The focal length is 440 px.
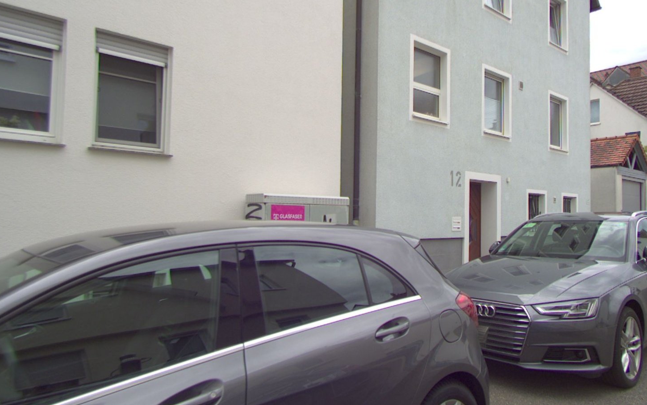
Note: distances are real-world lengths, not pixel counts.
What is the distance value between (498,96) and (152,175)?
328 inches

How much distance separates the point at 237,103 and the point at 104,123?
1632 millimetres

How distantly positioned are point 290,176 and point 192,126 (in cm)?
156

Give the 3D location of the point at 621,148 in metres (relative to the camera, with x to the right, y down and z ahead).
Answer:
(10.38, -1.80, 14.97)

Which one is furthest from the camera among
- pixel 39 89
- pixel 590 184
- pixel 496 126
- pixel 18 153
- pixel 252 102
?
pixel 590 184

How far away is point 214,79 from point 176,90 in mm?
534

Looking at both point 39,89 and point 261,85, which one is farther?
point 261,85

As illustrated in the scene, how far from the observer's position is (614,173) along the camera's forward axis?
14506mm

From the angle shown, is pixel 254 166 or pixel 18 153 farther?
pixel 254 166

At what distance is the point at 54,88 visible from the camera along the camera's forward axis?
4.83 m

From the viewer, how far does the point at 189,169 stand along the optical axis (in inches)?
219

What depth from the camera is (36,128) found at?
499 cm

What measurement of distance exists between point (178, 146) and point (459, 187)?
571 centimetres

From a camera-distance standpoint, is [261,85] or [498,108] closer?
[261,85]

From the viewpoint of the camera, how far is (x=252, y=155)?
6092 millimetres

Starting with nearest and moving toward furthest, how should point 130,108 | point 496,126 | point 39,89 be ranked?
point 39,89 < point 130,108 < point 496,126

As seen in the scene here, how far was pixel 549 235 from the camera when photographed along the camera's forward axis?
5.93 meters

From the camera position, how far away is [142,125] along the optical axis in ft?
17.9

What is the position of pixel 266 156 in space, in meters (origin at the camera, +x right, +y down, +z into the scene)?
(-0.79, -0.62, 6.24)

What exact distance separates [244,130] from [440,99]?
4515mm

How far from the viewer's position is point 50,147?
4.67 metres

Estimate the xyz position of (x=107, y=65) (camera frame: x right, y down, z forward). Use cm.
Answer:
(-249, -152, 519)

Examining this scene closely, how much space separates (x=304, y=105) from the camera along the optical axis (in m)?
6.66
